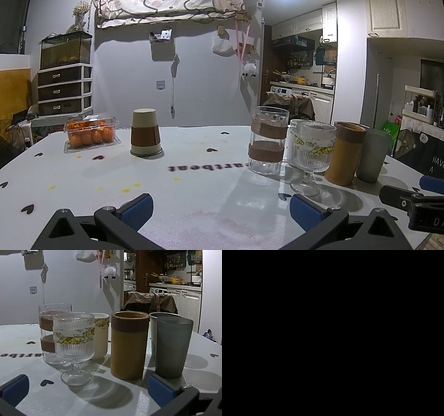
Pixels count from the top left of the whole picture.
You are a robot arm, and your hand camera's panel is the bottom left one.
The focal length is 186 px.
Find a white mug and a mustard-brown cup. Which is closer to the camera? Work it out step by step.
White mug: pixel (101, 334), depth ~ 41.1 cm
Mustard-brown cup: pixel (129, 345), depth ~ 32.0 cm
Depths: 32.0 < 41.1
Answer: mustard-brown cup
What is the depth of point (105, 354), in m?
0.438
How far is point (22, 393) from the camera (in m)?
0.115
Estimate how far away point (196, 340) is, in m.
0.555
